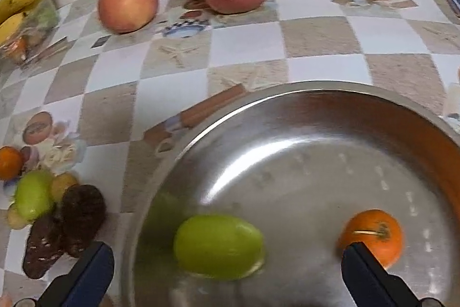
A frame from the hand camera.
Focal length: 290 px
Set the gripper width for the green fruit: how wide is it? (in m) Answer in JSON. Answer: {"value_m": 0.052}
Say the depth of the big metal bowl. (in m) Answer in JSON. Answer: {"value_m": 0.158}
